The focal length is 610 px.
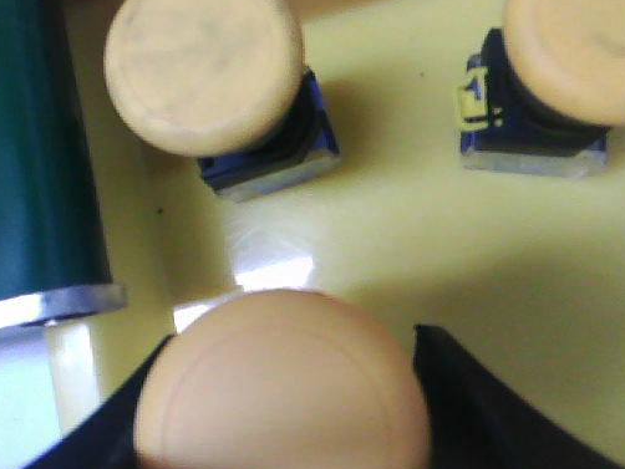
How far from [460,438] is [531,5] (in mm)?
76

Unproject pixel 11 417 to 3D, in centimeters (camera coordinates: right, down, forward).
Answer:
(-9.2, 5.6, 19.0)

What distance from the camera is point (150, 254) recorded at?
0.186 m

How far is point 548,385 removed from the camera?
17.5cm

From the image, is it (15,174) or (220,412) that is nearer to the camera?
(220,412)

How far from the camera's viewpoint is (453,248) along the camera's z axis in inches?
7.15

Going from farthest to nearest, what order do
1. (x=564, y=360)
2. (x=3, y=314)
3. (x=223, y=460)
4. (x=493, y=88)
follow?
1. (x=564, y=360)
2. (x=493, y=88)
3. (x=3, y=314)
4. (x=223, y=460)

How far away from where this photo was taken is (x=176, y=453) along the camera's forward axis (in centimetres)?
7.7

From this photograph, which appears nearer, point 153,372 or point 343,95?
point 153,372

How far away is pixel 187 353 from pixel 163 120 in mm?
49

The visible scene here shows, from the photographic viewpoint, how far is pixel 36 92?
0.128 metres

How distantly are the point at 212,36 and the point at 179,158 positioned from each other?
84 mm

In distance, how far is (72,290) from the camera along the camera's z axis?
0.398 feet

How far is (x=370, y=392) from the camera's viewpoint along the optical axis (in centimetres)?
8.0

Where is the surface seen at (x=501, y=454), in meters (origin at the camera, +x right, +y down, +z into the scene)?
(0.023, 0.026, 0.076)

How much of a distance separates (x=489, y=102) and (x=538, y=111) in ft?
0.068

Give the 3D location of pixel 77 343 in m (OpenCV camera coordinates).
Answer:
(-0.060, 0.028, 0.158)

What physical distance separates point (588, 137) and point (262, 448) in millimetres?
111

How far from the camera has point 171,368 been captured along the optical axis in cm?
8.2

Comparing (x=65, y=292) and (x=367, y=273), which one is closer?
(x=65, y=292)

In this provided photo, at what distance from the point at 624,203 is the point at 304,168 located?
0.092 meters

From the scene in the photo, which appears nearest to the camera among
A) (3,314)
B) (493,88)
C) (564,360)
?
(3,314)

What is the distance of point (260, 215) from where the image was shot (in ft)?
0.618
